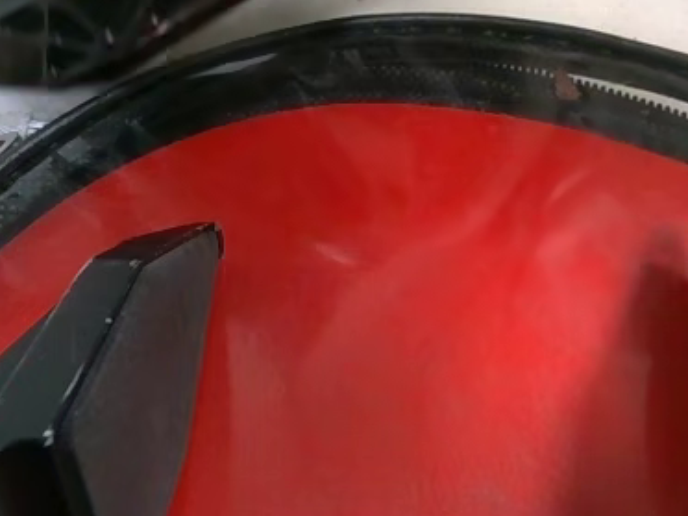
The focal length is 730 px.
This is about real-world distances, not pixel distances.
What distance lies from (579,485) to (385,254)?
42 millimetres

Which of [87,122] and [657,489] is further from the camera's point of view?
[87,122]

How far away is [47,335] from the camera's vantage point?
0.071 m

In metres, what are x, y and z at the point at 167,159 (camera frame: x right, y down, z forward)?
(-0.029, -0.017, 0.123)

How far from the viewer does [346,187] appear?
0.116 meters

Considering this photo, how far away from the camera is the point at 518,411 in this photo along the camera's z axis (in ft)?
0.316

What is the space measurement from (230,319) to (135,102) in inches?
1.75

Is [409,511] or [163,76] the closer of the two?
[409,511]

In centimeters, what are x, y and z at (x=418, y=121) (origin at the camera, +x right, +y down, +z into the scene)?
(1.3, -2.3, 12.0)

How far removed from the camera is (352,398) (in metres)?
0.101

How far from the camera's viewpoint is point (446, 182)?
0.375 feet

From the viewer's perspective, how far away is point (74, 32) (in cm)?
12.6

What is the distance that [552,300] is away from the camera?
103mm

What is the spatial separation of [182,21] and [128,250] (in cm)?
5.7

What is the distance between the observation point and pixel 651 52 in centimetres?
12.1

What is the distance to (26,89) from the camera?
13.8 cm

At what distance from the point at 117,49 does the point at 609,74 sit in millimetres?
88

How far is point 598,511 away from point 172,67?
9.7 centimetres

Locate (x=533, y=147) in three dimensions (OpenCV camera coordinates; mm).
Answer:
(31, -18, 116)
